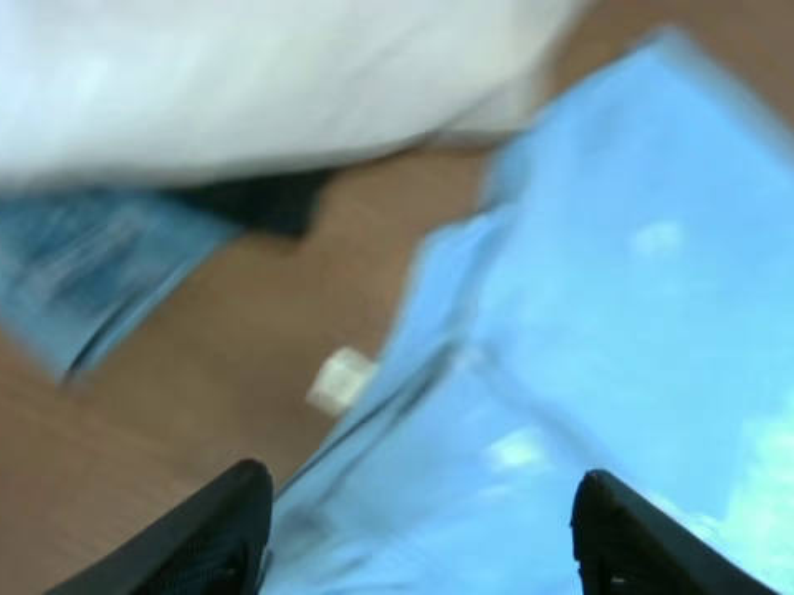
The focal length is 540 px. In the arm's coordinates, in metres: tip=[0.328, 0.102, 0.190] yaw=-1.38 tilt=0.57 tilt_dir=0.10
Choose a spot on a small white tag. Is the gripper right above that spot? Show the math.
Small white tag: at (346, 374)
Where the gripper would land: (403, 403)
Offset right in the image ≈ -0.031 m
Offset up in the image ≈ 0.016 m
Image right, in the arm's axes = (cos(yaw), sin(yaw)) = (cos(-1.38), sin(-1.38)) = (0.190, -0.982)
Image up, in the arm's axes = (-sin(yaw), cos(yaw)) = (0.982, 0.190)
Move = offset right × image right + offset up × image up = -0.031 × (0.190, -0.982) + 0.016 × (0.982, 0.190) = (0.010, 0.033) m
New position = tip + move = (0.328, 0.102) + (0.010, 0.033) = (0.338, 0.135) m
Length of the move = √(0.010² + 0.033²) = 0.034 m
Lined up (within 0.02 m)? 0.034 ≥ 0.02, so no
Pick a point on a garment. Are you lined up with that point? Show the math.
Garment: at (677, 323)
Where the gripper would land: (403, 403)
Offset right in the image ≈ 0.153 m
Offset up in the image ≈ 0.045 m
Image right, in the arm's axes = (cos(yaw), sin(yaw)) = (cos(-1.38), sin(-1.38)) = (0.190, -0.982)
Image up, in the arm's axes = (-sin(yaw), cos(yaw)) = (0.982, 0.190)
Move = offset right × image right + offset up × image up = 0.153 × (0.190, -0.982) + 0.045 × (0.982, 0.190) = (0.073, -0.142) m
New position = tip + move = (0.328, 0.102) + (0.073, -0.142) = (0.401, -0.040) m
Length of the move = √(0.073² + (-0.142)²) = 0.160 m
Lined up (within 0.02 m)? 0.160 ≥ 0.02, so no
